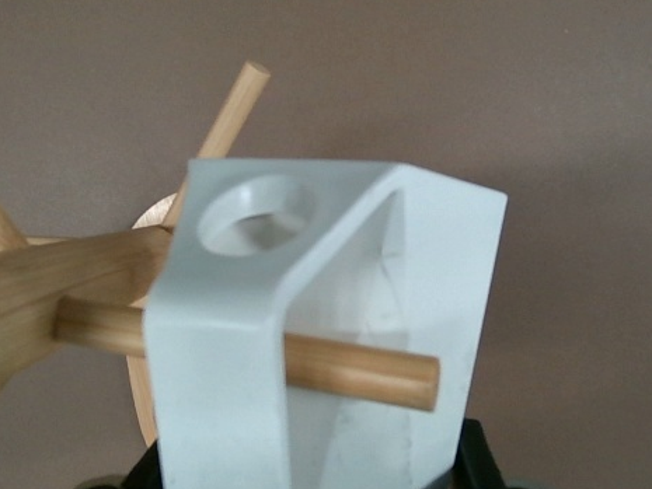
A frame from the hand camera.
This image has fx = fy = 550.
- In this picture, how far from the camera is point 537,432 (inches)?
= 15.2
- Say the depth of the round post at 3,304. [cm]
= 9.7
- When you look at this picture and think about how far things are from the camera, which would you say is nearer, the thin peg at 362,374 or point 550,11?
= thin peg at 362,374
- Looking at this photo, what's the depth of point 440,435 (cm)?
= 14.7
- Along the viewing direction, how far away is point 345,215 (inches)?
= 4.3
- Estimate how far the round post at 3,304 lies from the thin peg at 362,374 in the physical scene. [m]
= 0.063
